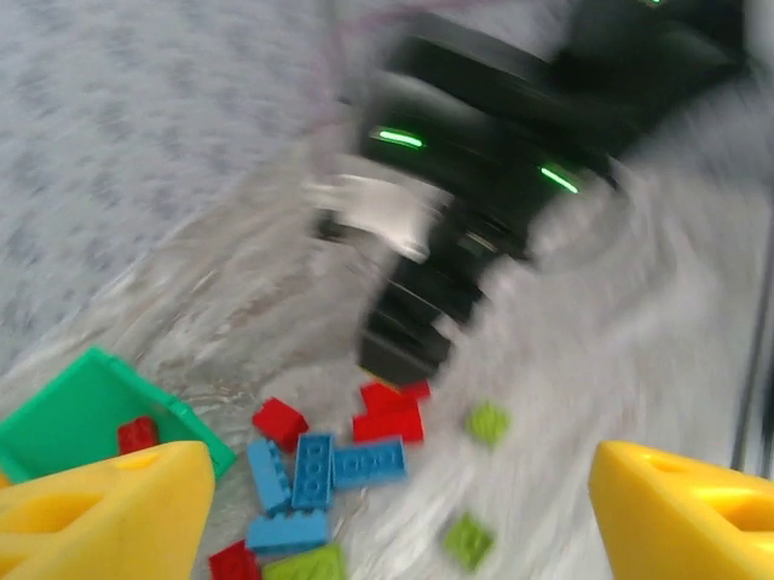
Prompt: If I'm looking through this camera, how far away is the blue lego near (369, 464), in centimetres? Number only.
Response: 42

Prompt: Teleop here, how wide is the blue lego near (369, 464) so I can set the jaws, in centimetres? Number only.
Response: 3

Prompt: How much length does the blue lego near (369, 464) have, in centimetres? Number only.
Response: 6

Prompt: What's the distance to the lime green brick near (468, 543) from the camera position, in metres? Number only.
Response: 0.37

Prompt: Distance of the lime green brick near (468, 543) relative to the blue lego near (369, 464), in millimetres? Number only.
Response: 103

